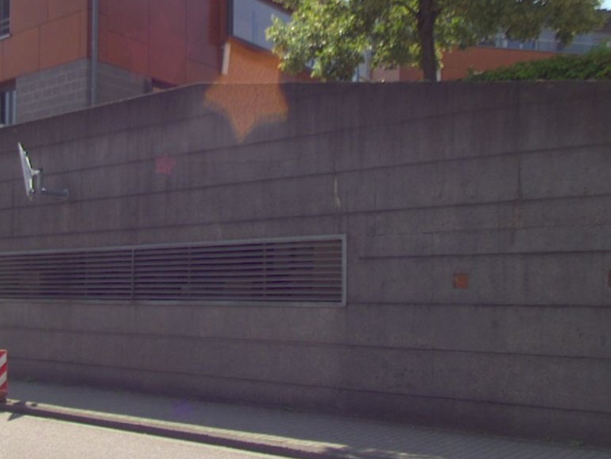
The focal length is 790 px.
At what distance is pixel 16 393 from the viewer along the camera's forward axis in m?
11.0

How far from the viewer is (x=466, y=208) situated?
8.83 metres

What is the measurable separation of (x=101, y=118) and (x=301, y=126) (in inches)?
146

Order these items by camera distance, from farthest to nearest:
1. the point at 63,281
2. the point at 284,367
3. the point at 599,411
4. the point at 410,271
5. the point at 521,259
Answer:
the point at 63,281, the point at 284,367, the point at 410,271, the point at 521,259, the point at 599,411

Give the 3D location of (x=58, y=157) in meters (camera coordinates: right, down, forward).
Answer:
(-3.97, -1.15, 12.40)

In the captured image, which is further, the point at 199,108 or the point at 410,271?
the point at 199,108

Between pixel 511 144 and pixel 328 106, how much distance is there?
7.31 ft

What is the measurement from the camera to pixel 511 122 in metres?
8.68

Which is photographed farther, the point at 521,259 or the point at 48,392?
the point at 48,392

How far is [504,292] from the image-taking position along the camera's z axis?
8.57 metres

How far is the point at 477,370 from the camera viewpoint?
860 cm

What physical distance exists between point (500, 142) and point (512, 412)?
2.69 m

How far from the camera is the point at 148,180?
11288 millimetres

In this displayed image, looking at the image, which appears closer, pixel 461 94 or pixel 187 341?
pixel 461 94

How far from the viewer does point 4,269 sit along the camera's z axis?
1335 cm

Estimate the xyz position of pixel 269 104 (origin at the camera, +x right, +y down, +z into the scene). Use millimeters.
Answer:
(-482, -1540, 10262)

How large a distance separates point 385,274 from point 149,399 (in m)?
3.68

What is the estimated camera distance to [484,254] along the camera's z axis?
8709mm

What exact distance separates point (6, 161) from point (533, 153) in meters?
8.69

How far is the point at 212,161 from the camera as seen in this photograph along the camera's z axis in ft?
35.1

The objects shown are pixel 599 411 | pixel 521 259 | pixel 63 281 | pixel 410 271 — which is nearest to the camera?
pixel 599 411

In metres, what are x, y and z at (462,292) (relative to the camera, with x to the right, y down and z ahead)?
(1.61, 0.65, 8.79)

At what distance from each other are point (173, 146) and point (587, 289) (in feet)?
18.4
